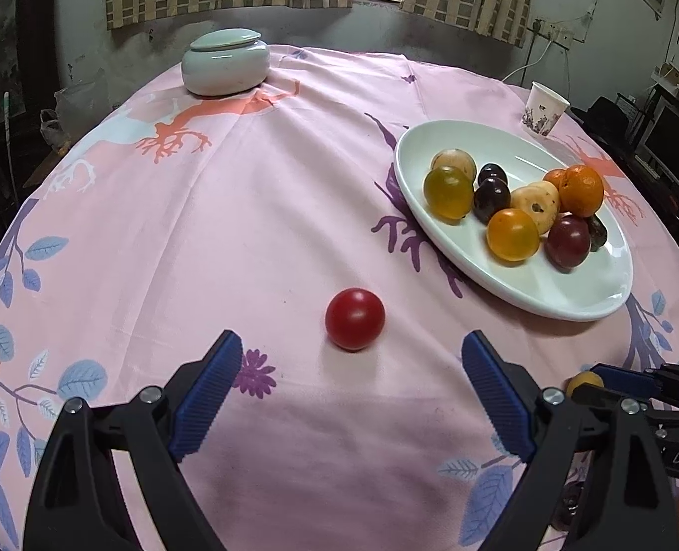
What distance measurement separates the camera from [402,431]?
0.458 ft

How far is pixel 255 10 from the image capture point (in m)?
0.727

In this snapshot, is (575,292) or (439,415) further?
(575,292)

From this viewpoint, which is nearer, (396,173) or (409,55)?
(396,173)

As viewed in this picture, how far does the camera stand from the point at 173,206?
0.704 ft

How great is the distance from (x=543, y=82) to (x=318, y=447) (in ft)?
4.747

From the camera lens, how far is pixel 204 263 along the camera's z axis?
18.8 cm

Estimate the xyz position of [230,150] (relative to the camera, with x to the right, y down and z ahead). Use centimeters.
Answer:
(-10.8, -12.0, 26.7)

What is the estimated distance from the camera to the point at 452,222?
227mm

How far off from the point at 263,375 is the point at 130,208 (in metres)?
0.179

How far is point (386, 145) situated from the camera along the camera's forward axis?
0.298 meters

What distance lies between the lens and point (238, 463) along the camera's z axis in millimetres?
121

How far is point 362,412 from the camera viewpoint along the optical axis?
14.5 cm

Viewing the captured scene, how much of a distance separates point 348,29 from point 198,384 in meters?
1.142

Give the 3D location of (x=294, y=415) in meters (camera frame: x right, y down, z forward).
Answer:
(-0.023, 0.070, 0.141)

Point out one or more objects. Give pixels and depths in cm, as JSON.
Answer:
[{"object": "soft matt pink printed cloth", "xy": [262, 212], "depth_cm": 22.1}, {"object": "pale lidded jar", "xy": [225, 64], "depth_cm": 32.0}, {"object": "red tomato", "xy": [355, 319], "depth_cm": 15.4}]

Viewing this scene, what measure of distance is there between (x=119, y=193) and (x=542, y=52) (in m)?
1.421

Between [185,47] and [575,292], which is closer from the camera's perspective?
[575,292]
